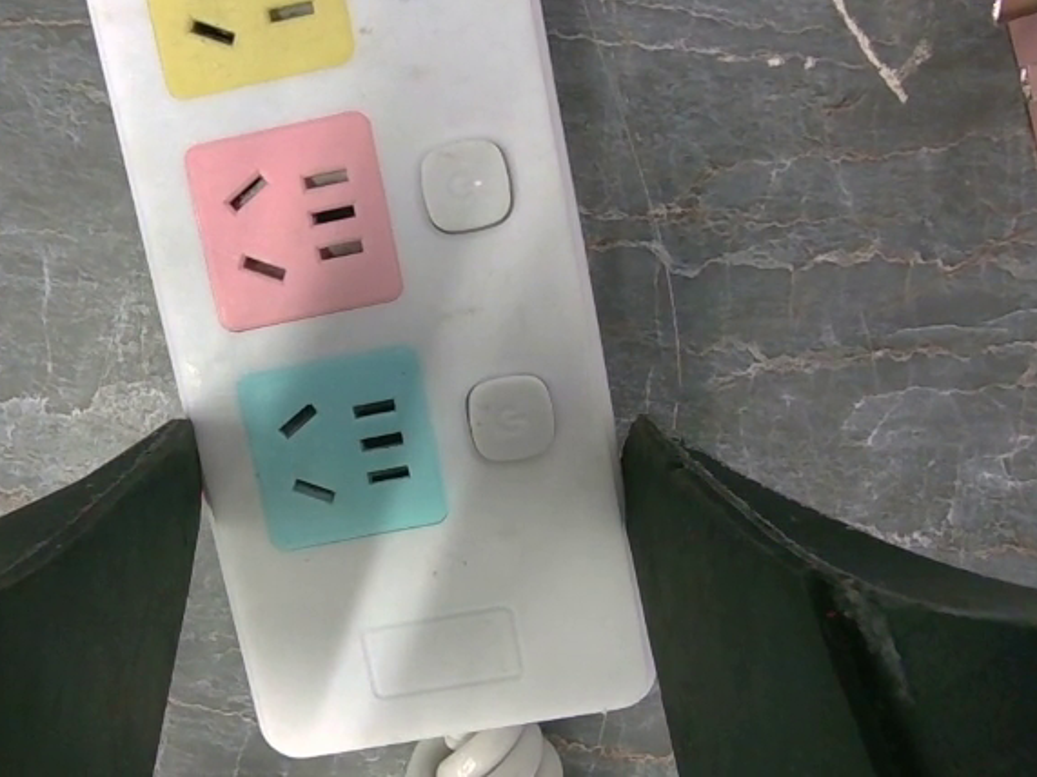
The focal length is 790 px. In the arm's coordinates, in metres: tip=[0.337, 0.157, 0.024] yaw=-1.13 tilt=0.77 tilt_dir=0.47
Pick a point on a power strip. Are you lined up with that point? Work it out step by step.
Power strip: at (322, 33)
Where the gripper would land if lowered straight down: (414, 432)
Offset right in the image: about -0.015 m
Offset up in the image: about 0.071 m
Image right, in the arm's axes = (cos(yaw), sin(yaw)) = (cos(-1.13), sin(-1.13)) = (0.427, -0.904)
Image up, in the arm's axes = (-sin(yaw), cos(yaw)) = (0.904, 0.427)
Move = offset right * image right + offset up * image up = -0.015 * (0.427, -0.904) + 0.071 * (0.904, 0.427) = (0.058, 0.044) m
Target = tip + move = (0.337, 0.157) + (0.058, 0.044) = (0.395, 0.201) m
Length of the move = sqrt(0.058^2 + 0.044^2) = 0.073 m
Lined up (within 0.02 m)? 0.073 >= 0.02, so no
